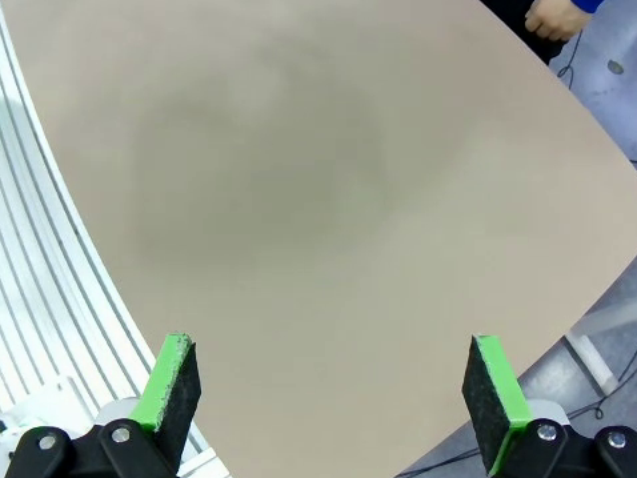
Which object has the greater depth, the spot at x=635, y=144 or the spot at x=411, y=28?
spot at x=635, y=144
Of the spot at x=464, y=79 and the spot at x=360, y=276, is the latter farther from the camera?
no
Camera-wise, the spot at x=636, y=188 or the spot at x=55, y=305, which is closer?
spot at x=636, y=188
Estimate the distance between the camera and the spot at x=225, y=68. [centimeters] Roughly is fine.
56
